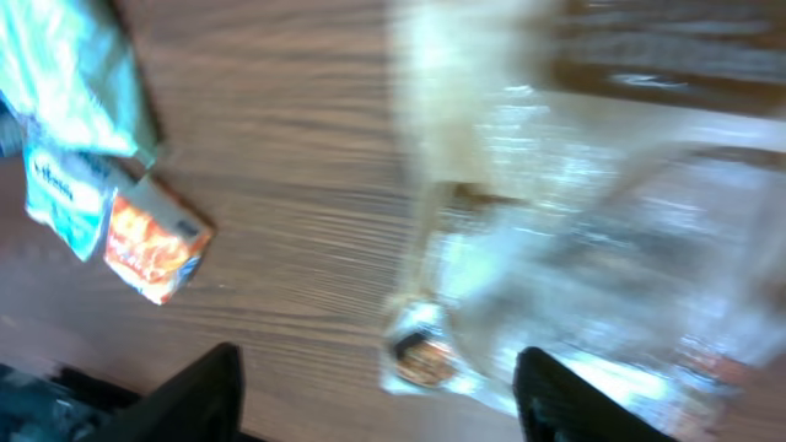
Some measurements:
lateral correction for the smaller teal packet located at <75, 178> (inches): left by 7.4
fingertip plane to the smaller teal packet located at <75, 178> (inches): 6.0
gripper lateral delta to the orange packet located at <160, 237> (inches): left by 5.4
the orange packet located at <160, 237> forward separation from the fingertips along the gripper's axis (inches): 5.4
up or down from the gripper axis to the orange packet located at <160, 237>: down
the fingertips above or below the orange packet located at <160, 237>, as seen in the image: below
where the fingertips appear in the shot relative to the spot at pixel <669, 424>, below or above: above
